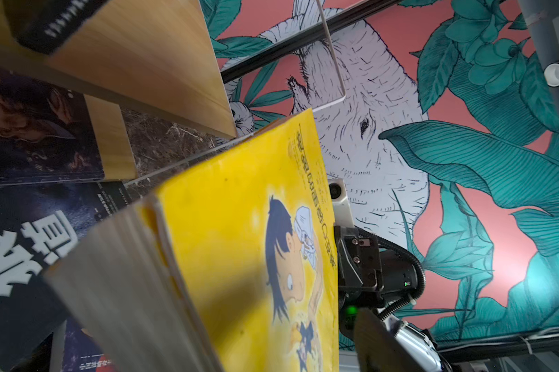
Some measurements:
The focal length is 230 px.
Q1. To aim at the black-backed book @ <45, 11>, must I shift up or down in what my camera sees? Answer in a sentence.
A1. That's a move up.

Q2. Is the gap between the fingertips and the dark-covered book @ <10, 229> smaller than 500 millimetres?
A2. Yes

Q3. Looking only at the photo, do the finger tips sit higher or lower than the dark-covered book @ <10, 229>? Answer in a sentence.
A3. The finger tips are lower in the photo.

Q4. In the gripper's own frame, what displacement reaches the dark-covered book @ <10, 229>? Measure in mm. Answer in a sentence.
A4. You'd move 245 millimetres left, 45 millimetres down and 125 millimetres forward.

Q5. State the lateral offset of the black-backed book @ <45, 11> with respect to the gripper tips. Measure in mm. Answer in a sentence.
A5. It's 77 millimetres left.

